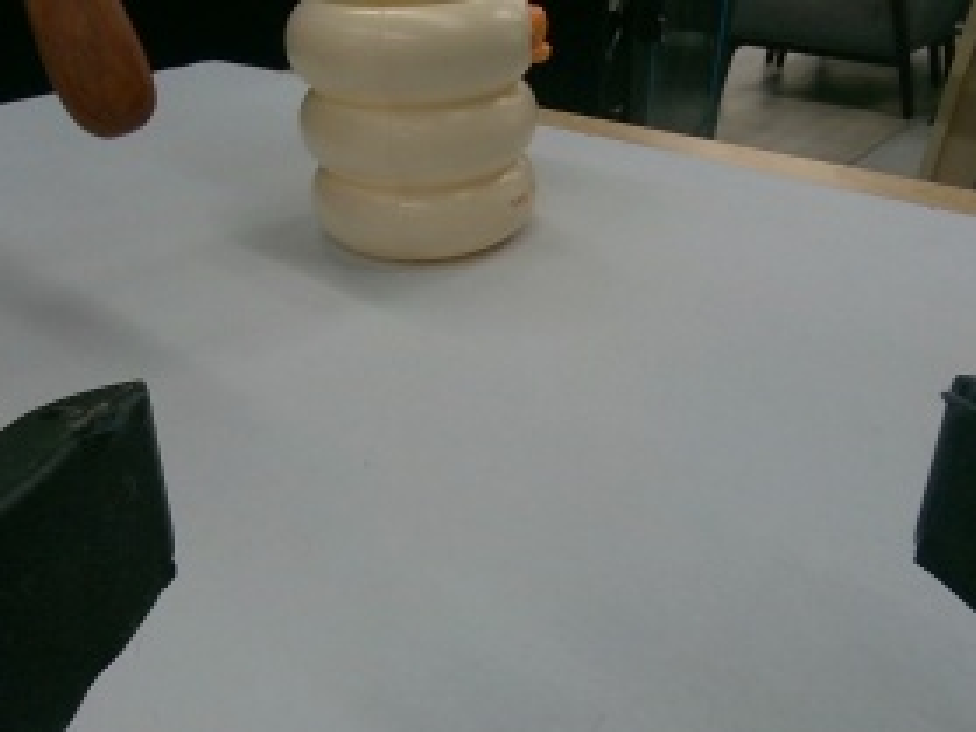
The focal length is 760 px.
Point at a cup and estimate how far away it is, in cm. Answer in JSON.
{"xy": [418, 138], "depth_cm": 29.7}
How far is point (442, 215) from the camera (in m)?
0.32
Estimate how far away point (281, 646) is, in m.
0.17
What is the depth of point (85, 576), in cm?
7.3
